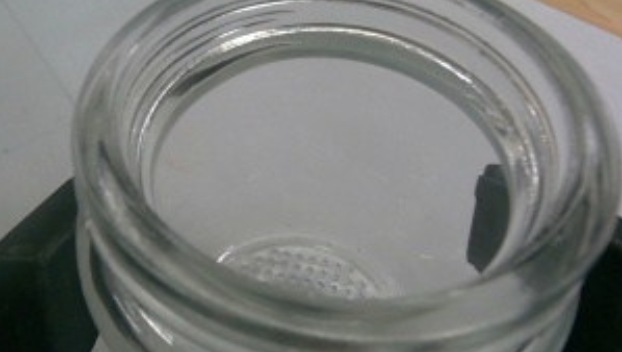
Query: does the camera sit more than 12 inches from the jar at (346,188)
Result: No
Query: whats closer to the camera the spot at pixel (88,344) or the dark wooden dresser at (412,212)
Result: I can't answer that: there isn't a dark wooden dresser in the photo.
